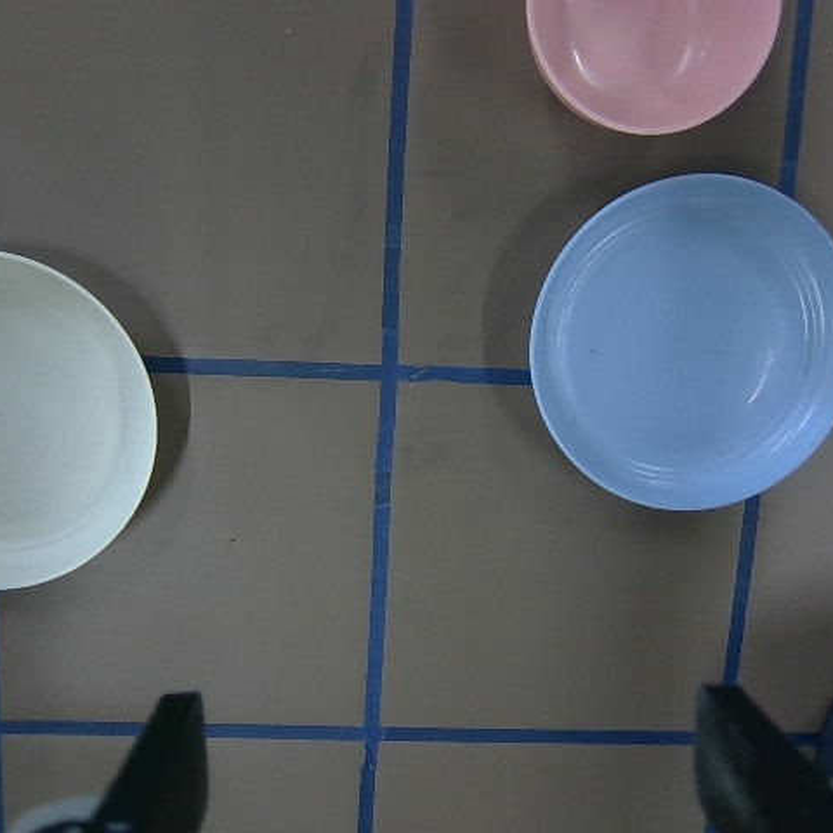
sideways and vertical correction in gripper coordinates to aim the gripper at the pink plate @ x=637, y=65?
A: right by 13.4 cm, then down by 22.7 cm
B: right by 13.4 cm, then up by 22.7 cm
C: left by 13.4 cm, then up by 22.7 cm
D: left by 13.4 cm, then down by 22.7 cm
B
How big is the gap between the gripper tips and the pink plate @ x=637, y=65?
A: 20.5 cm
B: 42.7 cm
B
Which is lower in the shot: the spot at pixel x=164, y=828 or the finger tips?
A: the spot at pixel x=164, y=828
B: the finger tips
A
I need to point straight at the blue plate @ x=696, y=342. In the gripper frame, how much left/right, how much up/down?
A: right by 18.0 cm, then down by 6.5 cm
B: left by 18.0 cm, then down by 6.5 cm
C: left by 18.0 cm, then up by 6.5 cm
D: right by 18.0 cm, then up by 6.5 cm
D
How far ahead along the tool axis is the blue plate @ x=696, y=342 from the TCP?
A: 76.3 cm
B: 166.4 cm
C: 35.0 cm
C
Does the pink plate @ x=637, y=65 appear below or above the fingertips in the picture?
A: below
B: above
B
